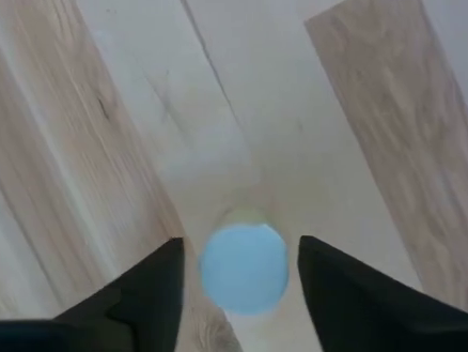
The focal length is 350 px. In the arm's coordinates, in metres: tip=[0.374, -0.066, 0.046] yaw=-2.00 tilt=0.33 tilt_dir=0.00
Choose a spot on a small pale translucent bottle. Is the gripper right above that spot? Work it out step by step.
Small pale translucent bottle: at (243, 259)
Going straight down, the gripper lands at: (241, 253)
Error right in the picture ~ 0.001 m
Error up in the picture ~ 0.000 m
Picture right, in the arm's axes = (cos(yaw), sin(yaw)) = (cos(-2.00), sin(-2.00)) = (-0.416, -0.909)
Picture up, in the arm's axes = (-sin(yaw), cos(yaw)) = (0.909, -0.416)
Move = error right * picture right + error up * picture up = 0.001 * (-0.416, -0.909) + 0.000 * (0.909, -0.416) = (0.000, -0.001) m
Goal = tip + move = (0.374, -0.066) + (0.000, -0.001) = (0.374, -0.067) m
Distance to move = sqrt(0.000**2 + (-0.001)**2) = 0.001 m
Lined up (within 0.02 m)? 0.001 < 0.02, so yes
